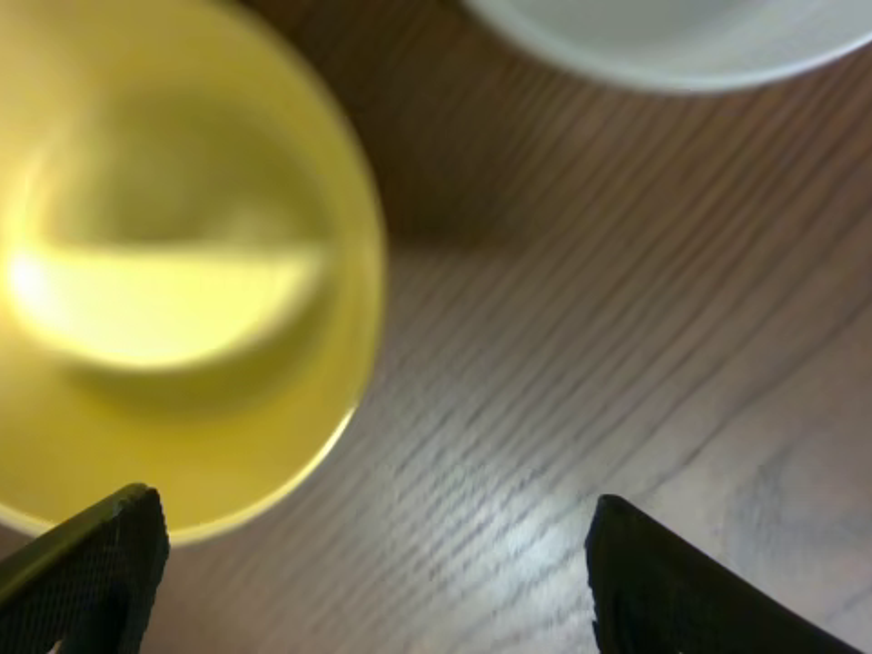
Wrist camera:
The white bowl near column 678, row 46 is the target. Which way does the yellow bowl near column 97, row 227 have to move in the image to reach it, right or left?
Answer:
Right
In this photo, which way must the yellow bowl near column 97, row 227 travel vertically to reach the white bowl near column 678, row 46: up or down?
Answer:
Up
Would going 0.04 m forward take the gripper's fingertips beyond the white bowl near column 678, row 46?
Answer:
No
